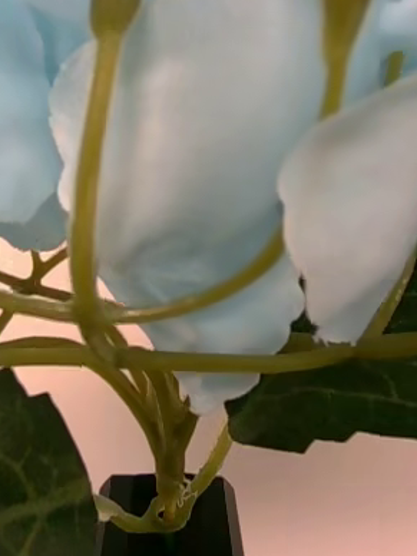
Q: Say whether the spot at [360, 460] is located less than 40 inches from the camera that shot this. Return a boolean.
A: true
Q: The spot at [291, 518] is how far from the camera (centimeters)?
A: 41.8
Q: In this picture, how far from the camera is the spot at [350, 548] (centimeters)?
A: 42.8
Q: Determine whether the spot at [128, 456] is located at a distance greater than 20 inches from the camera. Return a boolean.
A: false
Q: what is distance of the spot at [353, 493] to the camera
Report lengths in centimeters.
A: 42.5
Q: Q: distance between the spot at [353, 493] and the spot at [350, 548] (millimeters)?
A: 38
